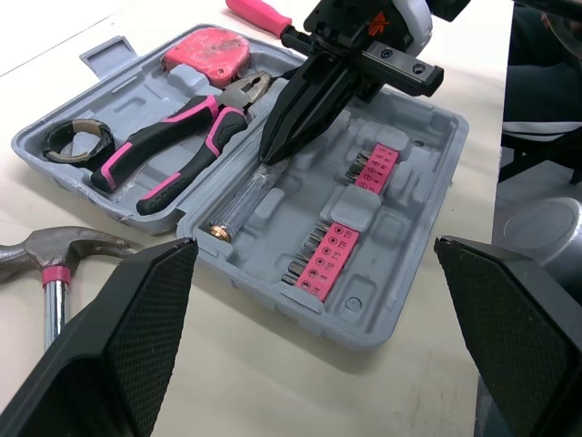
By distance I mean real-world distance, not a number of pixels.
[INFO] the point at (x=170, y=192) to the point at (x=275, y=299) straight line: 9 centimeters
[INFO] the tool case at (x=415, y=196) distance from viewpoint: 21 centimeters
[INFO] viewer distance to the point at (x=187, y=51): 28 centimeters
